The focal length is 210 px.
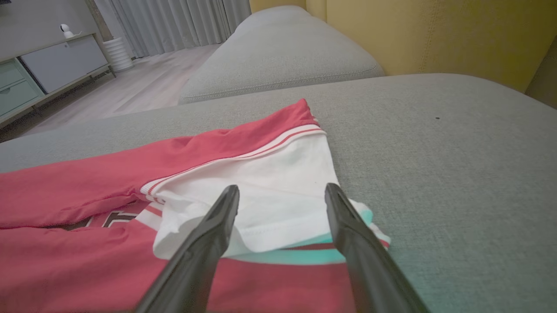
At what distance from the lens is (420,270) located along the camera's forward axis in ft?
0.399

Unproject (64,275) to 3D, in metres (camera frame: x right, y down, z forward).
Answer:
(-0.138, 0.065, 0.131)

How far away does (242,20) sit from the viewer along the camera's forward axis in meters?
3.045

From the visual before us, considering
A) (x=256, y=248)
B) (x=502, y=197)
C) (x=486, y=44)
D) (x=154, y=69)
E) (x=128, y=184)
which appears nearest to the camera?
(x=256, y=248)

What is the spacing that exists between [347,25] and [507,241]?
1010 millimetres

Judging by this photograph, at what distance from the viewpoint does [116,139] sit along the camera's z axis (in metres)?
0.289

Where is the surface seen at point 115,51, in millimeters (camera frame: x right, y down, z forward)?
(-2020, -1517, 2559)

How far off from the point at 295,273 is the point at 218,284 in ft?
0.143

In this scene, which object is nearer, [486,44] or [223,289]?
[223,289]

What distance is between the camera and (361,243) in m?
0.074

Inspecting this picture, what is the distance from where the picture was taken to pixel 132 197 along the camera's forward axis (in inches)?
6.73

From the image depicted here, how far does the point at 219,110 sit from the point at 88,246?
0.229m

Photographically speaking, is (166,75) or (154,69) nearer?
(166,75)

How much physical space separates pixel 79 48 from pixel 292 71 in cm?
275.8

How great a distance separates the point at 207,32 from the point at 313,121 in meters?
3.737

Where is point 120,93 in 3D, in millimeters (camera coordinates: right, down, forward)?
(-1447, -744, 1923)

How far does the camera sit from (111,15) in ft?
9.251

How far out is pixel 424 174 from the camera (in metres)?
0.171

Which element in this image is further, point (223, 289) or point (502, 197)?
point (502, 197)

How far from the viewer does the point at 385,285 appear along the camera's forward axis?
61 millimetres

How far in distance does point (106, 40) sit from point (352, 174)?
12.131ft

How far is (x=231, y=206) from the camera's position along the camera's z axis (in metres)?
0.092

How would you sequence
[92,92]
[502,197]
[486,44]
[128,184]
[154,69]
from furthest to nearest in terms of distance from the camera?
1. [154,69]
2. [92,92]
3. [486,44]
4. [128,184]
5. [502,197]
